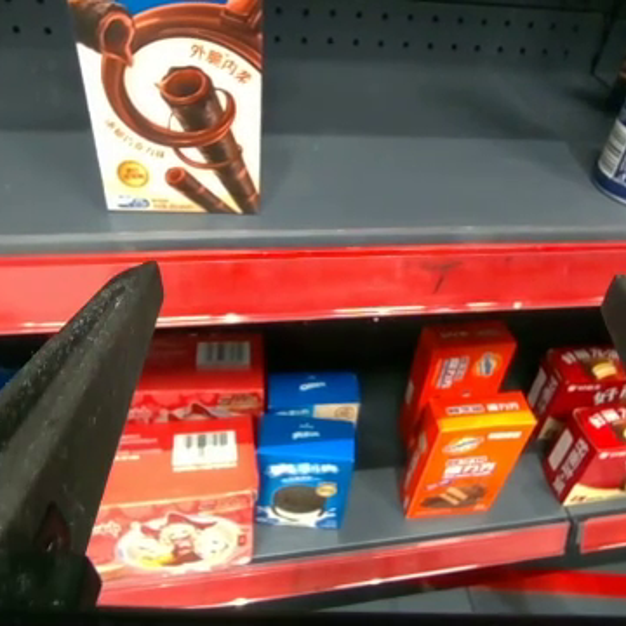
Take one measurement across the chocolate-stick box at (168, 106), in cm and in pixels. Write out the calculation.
Real size ≈ 8.5 cm
Edges: (87, 106), (259, 106)
Apparent size = 259 − 87 = 172 px
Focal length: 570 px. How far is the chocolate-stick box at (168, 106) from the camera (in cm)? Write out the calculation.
Depth = focal length × real size ÷ apparent size = 570 × 8.5 ÷ 172 = 28.2 cm
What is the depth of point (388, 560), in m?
0.644
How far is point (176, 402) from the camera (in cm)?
55.9
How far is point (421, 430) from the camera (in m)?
0.608
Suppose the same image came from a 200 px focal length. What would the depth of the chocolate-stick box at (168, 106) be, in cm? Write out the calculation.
Depth = focal length × real size ÷ apparent size = 200 × 8.5 ÷ 172 = 9.9 cm
